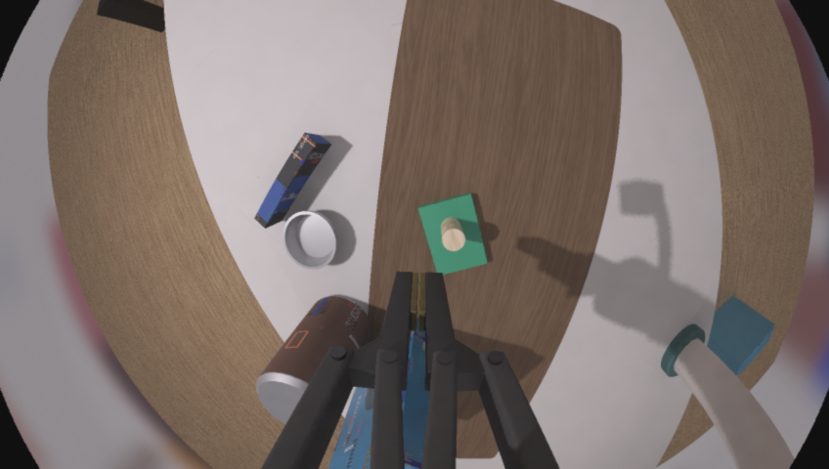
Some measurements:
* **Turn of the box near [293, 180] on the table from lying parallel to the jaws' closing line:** 52 deg
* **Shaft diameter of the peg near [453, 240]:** 1.6 cm
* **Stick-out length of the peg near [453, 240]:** 3.8 cm
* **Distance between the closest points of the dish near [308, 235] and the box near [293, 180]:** 1.0 cm
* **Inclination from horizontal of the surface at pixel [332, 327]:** 90 deg
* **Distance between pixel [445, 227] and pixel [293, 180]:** 12.6 cm
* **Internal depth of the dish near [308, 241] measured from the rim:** 1.5 cm
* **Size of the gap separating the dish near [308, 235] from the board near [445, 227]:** 7.3 cm
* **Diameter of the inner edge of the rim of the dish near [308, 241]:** 4.8 cm
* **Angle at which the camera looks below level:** 74 deg
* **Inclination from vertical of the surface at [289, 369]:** 0 deg
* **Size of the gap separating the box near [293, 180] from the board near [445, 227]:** 9.4 cm
